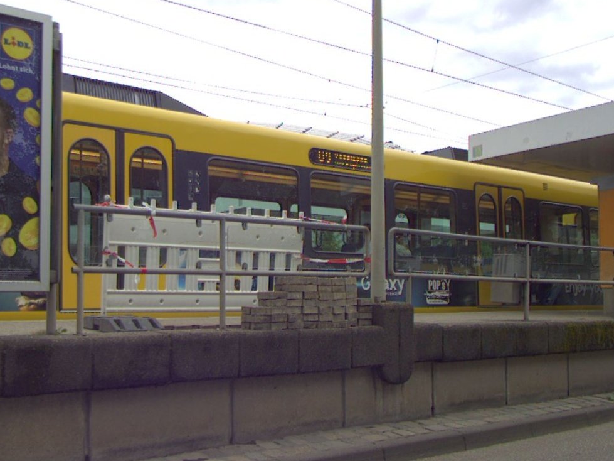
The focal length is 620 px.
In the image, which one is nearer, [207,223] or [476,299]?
[207,223]

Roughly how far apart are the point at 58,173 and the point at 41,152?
18cm

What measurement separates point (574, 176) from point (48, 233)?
38.1ft

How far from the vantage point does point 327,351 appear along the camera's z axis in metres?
5.37

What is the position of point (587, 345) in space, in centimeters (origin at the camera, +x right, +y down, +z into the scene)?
(341, 139, 831)

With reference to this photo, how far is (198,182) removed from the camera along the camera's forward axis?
7.68 metres

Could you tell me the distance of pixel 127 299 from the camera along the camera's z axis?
5.26 metres

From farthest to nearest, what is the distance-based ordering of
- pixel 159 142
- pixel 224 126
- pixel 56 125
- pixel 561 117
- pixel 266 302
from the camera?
pixel 561 117, pixel 224 126, pixel 159 142, pixel 266 302, pixel 56 125

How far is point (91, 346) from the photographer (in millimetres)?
3986

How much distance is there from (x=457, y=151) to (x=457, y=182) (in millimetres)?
1019

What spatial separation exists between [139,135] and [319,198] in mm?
5671

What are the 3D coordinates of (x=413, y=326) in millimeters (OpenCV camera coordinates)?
(980, 877, 6072)

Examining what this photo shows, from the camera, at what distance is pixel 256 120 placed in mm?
8247

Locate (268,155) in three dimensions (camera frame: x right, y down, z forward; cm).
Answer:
(-54, -97, 846)

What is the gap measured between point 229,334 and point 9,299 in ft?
9.14

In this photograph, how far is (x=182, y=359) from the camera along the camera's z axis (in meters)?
4.43

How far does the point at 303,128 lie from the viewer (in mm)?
8880

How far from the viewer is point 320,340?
17.6 ft

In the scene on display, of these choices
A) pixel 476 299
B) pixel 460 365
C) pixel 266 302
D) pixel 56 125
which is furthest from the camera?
pixel 476 299

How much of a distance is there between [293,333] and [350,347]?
2.21 ft

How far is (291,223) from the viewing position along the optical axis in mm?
6167

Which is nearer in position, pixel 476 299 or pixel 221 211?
pixel 221 211

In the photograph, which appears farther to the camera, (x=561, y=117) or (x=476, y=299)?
(x=476, y=299)
